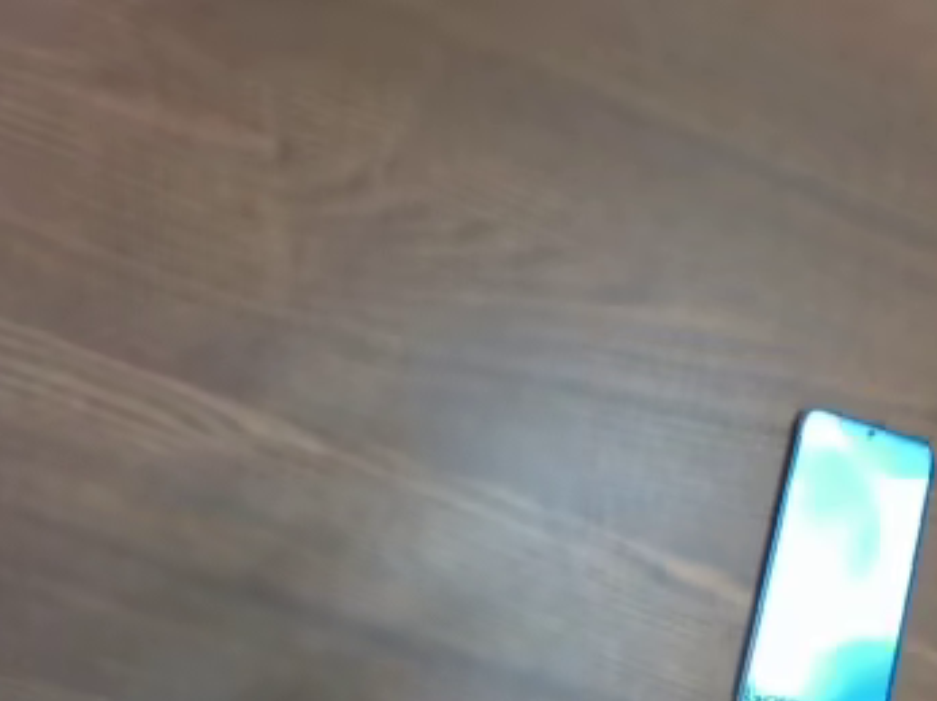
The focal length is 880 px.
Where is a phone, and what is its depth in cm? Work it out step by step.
Position in the image: (848, 512)
Edges: (764, 568), (908, 597)
Size in pixels = sqrt((908 - 764)**2 + (597 - 568)**2) = 147 px
True size ~ 7.5 cm
Depth = focal length * true size / size in pixels = 880 * 7.5 / 147 = 44.9 cm
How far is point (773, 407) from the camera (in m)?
0.442
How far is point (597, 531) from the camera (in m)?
0.414
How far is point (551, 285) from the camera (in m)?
0.426
